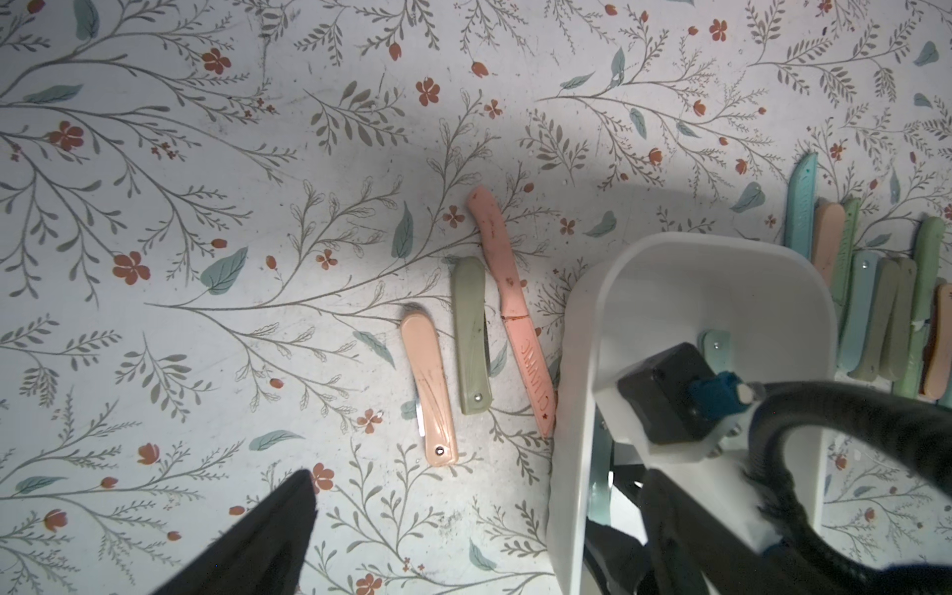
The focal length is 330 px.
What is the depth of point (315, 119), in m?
0.21
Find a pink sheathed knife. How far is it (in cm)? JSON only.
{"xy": [497, 249], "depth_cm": 22.7}
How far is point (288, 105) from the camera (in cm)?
21.2
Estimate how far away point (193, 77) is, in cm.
20.2
